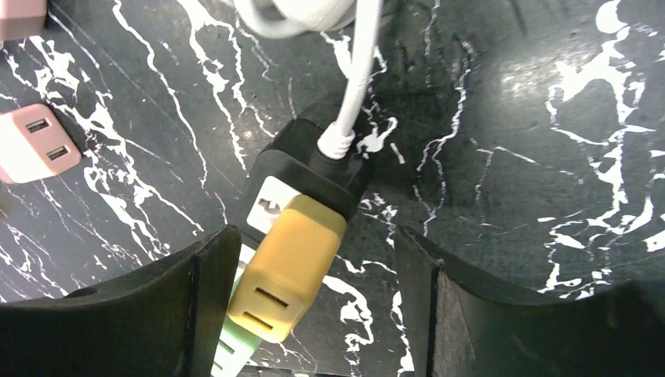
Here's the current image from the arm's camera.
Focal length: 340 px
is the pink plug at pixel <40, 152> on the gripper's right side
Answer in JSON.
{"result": false}
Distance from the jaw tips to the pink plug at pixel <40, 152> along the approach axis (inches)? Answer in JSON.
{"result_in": 2.5}
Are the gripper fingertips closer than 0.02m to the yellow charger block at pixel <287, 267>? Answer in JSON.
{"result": false}
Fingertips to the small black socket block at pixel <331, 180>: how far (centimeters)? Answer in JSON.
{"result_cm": 2.6}
